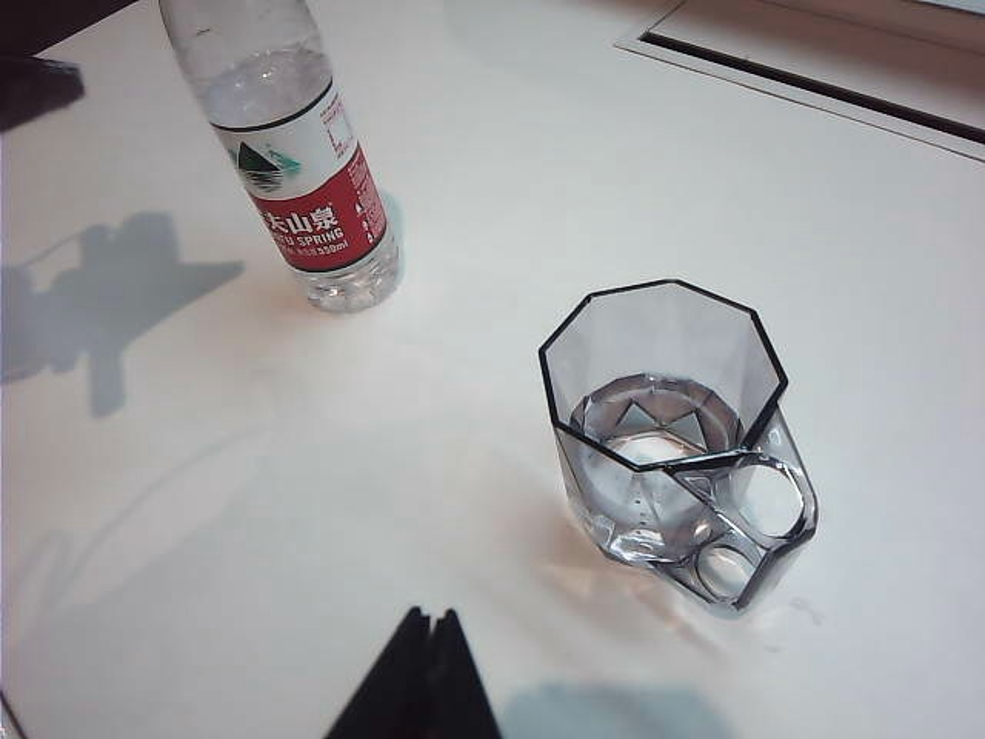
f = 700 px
how far forward must the claw go to be level with the bottle at (251, 54)
~23.8 cm
how much sideways and how much vertical for the gripper to target the bottle at (251, 54)
left 9.5 cm / up 4.2 cm
